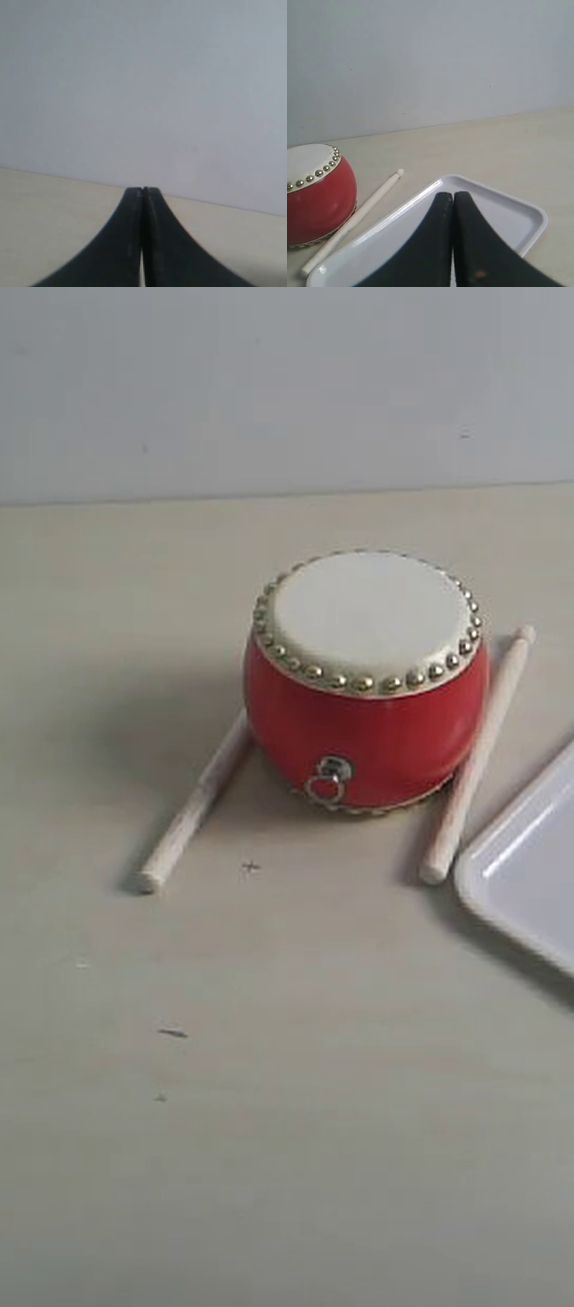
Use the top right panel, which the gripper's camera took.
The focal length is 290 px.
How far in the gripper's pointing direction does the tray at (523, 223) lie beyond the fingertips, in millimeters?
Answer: 221 mm
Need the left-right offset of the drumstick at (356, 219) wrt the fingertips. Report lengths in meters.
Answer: 0.137 m to the left
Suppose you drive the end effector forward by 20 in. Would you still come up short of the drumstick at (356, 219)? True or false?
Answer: False
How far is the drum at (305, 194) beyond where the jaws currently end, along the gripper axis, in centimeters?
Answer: 22.7 cm
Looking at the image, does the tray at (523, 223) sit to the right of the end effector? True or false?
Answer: True
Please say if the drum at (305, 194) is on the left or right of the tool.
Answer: Left
